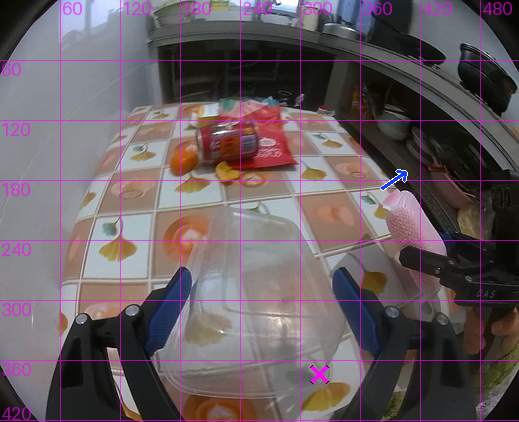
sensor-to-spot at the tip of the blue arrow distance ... 0.644 meters.
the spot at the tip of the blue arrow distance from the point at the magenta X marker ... 0.816 meters.
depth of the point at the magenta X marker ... 0.139 meters.
